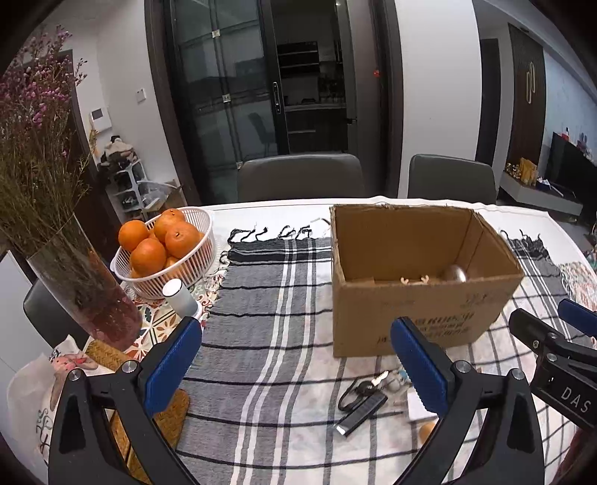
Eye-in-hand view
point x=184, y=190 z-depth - 1.586 metres
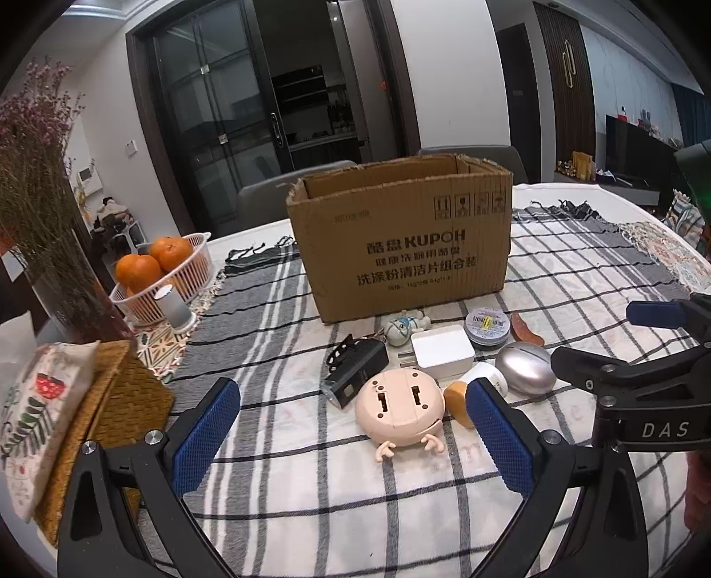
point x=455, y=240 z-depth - 0.263 metres
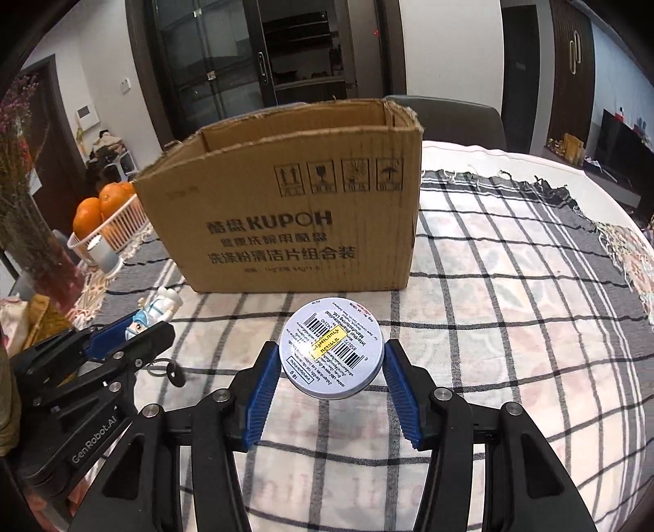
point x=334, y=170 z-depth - 0.147 metres
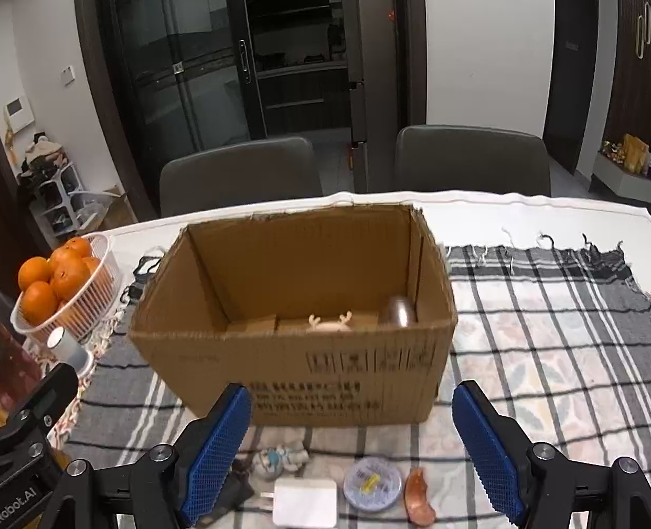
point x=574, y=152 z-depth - 2.205 metres
